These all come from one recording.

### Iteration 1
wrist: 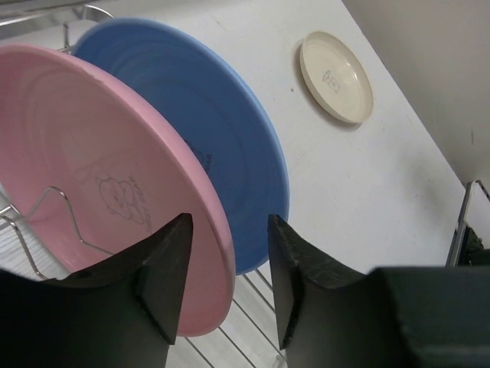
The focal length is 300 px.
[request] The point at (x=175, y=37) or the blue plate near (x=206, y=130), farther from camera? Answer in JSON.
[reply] {"estimate": "blue plate near (x=206, y=130)"}

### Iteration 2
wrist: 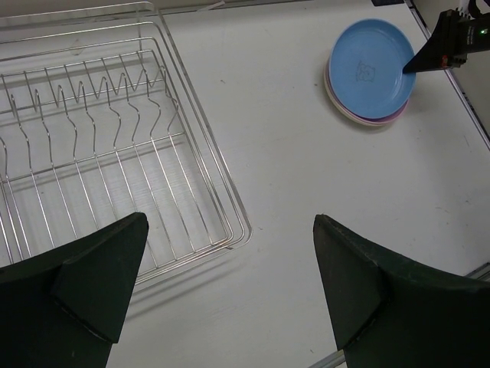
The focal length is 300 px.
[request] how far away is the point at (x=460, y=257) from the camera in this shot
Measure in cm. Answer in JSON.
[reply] {"estimate_cm": 61.7}
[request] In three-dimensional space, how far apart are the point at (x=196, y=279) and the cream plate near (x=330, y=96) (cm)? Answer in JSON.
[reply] {"estimate_cm": 44.8}
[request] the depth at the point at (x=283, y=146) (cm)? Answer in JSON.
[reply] {"estimate_cm": 58.3}
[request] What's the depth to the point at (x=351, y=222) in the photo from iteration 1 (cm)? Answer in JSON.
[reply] {"estimate_cm": 49.9}
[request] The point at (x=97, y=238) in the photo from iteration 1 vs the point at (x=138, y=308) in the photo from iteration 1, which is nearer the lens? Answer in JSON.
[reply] {"estimate": "point at (x=138, y=308) in the photo from iteration 1"}
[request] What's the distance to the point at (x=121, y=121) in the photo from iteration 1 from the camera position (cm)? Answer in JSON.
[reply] {"estimate_cm": 14.2}
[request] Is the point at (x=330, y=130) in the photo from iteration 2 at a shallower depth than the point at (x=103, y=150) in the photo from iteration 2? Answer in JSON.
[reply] {"estimate": false}
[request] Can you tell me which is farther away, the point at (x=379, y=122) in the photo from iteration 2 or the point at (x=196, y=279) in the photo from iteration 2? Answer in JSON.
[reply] {"estimate": "point at (x=379, y=122) in the photo from iteration 2"}
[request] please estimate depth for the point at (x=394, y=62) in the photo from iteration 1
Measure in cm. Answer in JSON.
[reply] {"estimate_cm": 83.5}
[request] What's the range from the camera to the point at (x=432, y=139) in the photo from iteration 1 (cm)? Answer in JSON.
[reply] {"estimate_cm": 78.9}
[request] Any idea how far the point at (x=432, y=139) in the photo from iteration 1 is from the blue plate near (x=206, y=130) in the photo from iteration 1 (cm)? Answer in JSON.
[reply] {"estimate_cm": 80.4}
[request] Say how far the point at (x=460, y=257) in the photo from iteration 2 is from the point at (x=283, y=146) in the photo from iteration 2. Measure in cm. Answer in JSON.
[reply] {"estimate_cm": 43.8}
